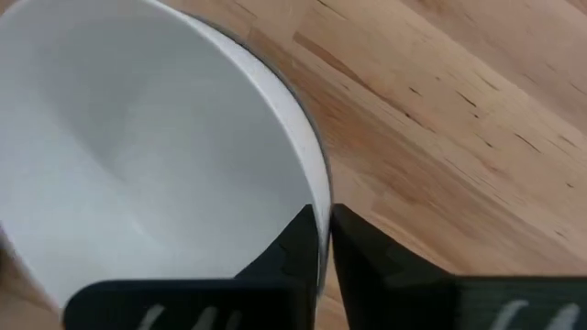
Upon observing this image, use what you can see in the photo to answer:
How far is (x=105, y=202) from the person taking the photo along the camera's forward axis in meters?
0.140

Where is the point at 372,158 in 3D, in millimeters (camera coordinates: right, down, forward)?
(46, -5, 186)

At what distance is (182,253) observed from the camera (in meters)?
0.147

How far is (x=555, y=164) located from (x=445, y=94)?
0.083 meters

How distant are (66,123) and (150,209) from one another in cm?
5.2

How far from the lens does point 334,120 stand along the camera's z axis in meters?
0.181

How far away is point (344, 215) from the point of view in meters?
0.093

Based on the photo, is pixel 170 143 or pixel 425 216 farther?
pixel 425 216

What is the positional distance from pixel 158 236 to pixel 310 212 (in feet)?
0.298

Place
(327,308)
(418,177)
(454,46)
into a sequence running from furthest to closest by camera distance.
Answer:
(327,308) > (418,177) > (454,46)

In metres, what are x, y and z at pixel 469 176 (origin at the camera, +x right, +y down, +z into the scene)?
(0.107, 0.007, 0.186)

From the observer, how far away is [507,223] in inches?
7.62

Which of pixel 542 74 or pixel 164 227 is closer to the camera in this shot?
pixel 164 227

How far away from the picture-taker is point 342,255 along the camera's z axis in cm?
8.7

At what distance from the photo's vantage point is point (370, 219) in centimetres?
19.8

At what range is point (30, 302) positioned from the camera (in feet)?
0.777

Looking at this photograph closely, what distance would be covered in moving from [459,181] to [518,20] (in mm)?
94
